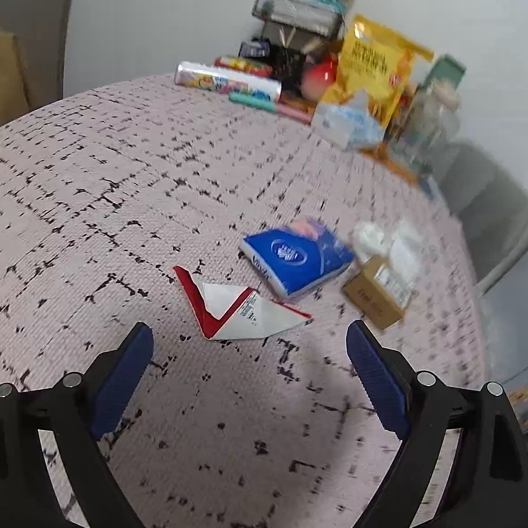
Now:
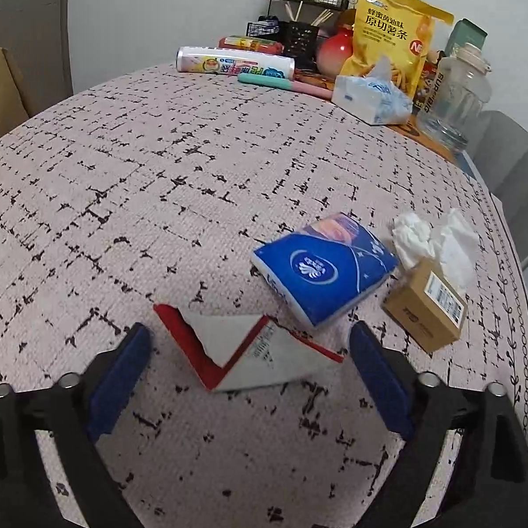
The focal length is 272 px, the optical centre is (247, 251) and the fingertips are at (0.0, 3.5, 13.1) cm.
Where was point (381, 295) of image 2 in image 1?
[341, 281]
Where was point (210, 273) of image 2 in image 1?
[207, 253]
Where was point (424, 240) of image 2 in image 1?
[377, 242]
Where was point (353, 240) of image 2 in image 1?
[319, 237]
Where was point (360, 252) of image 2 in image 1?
[324, 246]
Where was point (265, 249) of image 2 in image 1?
[251, 238]
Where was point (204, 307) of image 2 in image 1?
[203, 277]
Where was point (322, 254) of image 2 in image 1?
[295, 245]
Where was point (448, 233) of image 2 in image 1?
[397, 238]
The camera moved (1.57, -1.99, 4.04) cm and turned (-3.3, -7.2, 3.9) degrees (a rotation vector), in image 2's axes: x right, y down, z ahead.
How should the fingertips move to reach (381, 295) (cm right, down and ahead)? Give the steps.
In image 1: (341, 281)
Lens distortion: too large to triangulate
Depth by eye ≈ 15.4 cm
Right of the camera ≈ 8.4 cm
Down from the camera ≈ 2.7 cm
From the fingertips = (right, down, depth) - fingertips = (8.4, 2.7, 15.4) - (0.0, 3.5, 13.1) = (8.4, -0.8, 2.3) cm
Would closing now pinch that exact spot? no
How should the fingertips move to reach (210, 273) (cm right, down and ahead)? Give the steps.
In image 1: (207, 253)
Lens distortion: small
With the camera's turn undone = (207, 253) rotated by (3.3, 7.2, -3.9) degrees = (241, 239)
Shift in y = 239 - 273 = -34 px
Pixels from centre = 239 - 251 = -12 px
Depth = (focal length · move down - pixels from centre · move ahead) / shift = (272 · (-1.99) - (-12) · 4.04) / (-34) = (-541.28 - (-48.48)) / (-34) = -492.8 / (-34) = 14.5 cm
Right of the camera = (x - centre x) · depth / focal length = (210 - 247) · 14.5 / 272 = -2.0 cm
Down from the camera = (y - centre y) · depth / focal length = (273 - 251) · 14.5 / 272 = 1.2 cm
From the fingertips = (right, down, depth) - fingertips = (-2.0, 1.2, 14.5) - (0.0, 3.5, 13.1) = (-2.0, -2.3, 1.4) cm
Would closing now pinch that exact spot? no
